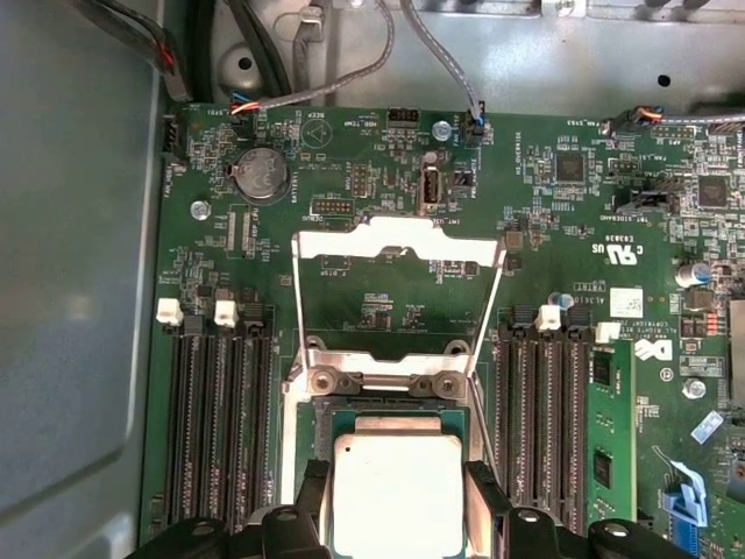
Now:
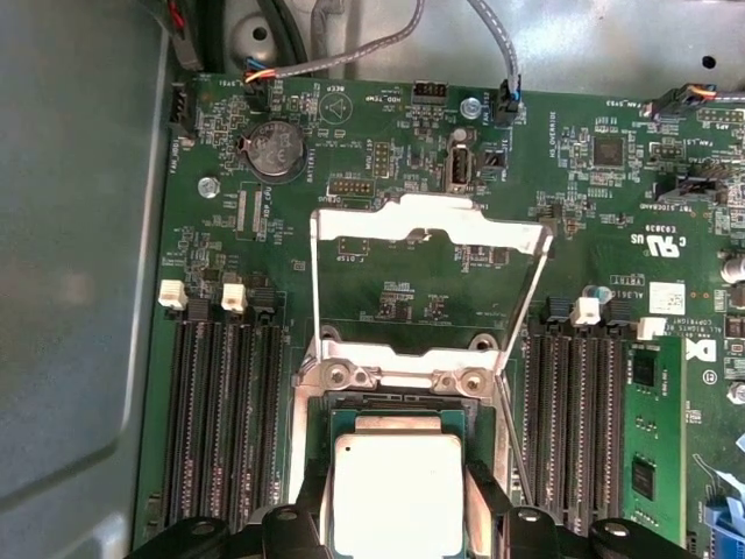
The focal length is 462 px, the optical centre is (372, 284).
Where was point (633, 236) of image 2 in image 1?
[594, 246]
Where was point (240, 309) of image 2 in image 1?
[231, 323]
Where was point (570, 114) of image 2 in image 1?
[534, 134]
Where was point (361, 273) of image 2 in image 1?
[343, 286]
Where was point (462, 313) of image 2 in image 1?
[437, 321]
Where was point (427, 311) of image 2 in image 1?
[405, 320]
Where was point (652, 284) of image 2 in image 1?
[612, 290]
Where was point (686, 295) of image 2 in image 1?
[643, 299]
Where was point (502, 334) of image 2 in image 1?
[472, 340]
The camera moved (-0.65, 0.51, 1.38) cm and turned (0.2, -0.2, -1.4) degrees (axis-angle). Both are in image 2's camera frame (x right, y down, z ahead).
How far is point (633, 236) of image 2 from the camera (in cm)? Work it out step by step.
Same point in image 1: (594, 246)
Lens distortion: small
With the camera's turn undone = (594, 246) rotated by (-0.2, 0.2, 1.4) degrees = (597, 253)
Shift in x = 597 - 633 = -36 px
Pixels from centre = 597 - 372 = 225 px
Depth = (focal length · move right - pixels from centre · move ahead) / shift = (462 · (-0.65) - 225 · 1.38) / (-36) = (-300.3 - 310.5) / (-36) = -610.8 / (-36) = 17.0 cm
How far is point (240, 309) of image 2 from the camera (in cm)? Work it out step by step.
Same point in image 1: (231, 323)
Lens distortion: small
With the camera's turn undone = (231, 323) rotated by (-0.2, 0.2, 1.4) degrees = (232, 321)
Shift in y = 321 - 309 = 12 px
Pixels from centre = 321 - 284 = 37 px
Depth = (focal length · move down - pixels from centre · move ahead) / shift = (462 · 0.51 - 37 · 1.38) / 12 = (235.62 - 51.06) / 12 = 184.56 / 12 = 15.4 cm
